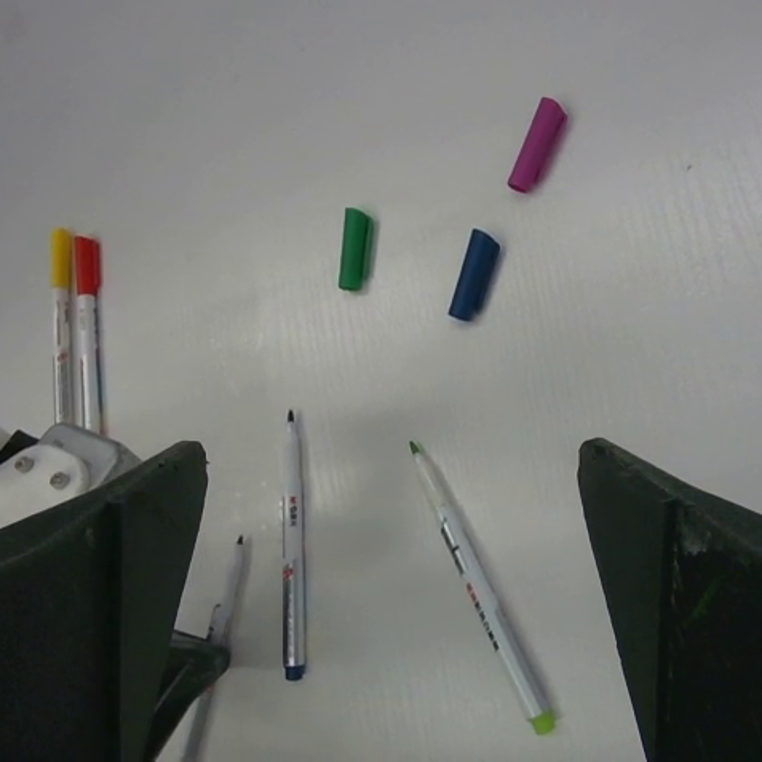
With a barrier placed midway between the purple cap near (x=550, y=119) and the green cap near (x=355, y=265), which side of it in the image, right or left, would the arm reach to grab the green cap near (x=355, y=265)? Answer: Left
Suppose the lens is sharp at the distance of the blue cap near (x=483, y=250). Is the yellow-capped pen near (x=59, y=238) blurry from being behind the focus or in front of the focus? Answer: Behind the focus
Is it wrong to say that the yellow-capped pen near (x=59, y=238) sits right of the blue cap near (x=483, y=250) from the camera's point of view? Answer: Yes
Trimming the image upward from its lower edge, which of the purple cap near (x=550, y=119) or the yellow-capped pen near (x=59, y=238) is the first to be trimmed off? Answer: The yellow-capped pen
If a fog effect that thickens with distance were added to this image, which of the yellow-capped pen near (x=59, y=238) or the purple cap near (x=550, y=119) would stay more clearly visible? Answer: The purple cap
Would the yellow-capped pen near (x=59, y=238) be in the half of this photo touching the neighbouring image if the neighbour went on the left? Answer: Yes
